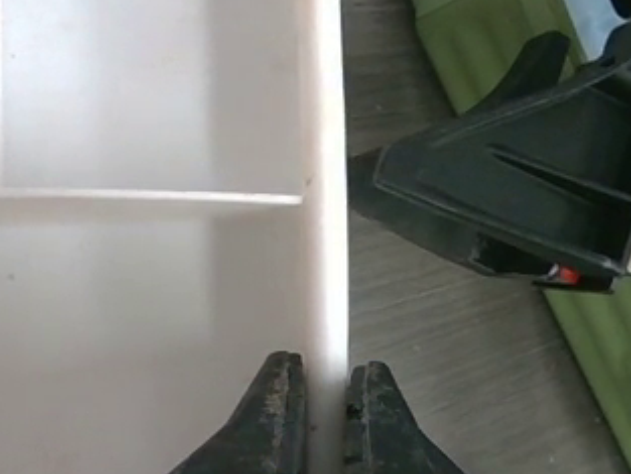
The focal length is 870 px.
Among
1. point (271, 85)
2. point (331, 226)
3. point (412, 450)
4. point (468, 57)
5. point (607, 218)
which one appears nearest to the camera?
point (412, 450)

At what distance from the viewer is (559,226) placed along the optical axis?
266 mm

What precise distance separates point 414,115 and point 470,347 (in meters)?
0.14

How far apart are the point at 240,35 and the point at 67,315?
74mm

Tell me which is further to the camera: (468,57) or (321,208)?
(468,57)

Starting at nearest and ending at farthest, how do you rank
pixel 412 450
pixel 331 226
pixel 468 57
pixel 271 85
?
pixel 412 450, pixel 331 226, pixel 271 85, pixel 468 57

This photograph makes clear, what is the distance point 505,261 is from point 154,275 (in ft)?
0.60

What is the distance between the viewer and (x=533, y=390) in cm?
51.6

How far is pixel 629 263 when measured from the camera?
265 mm

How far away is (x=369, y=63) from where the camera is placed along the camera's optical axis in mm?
473

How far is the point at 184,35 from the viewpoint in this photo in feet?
0.67

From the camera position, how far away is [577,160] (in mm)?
267

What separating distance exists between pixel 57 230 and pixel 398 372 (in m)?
0.31

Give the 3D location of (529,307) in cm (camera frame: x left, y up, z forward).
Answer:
(-12.8, -4.2, 51.8)

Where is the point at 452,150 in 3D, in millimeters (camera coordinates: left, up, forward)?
(-41, 26, 261)

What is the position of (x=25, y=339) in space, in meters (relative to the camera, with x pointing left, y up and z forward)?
(0.060, -0.021, 0.182)

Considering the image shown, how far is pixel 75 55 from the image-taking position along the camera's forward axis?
20.7 cm

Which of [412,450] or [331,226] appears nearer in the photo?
[412,450]

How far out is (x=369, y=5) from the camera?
1.561ft

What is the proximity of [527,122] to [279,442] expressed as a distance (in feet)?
0.61

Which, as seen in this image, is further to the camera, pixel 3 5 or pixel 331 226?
pixel 3 5

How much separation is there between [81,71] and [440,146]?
107mm

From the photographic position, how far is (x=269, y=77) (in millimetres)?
198
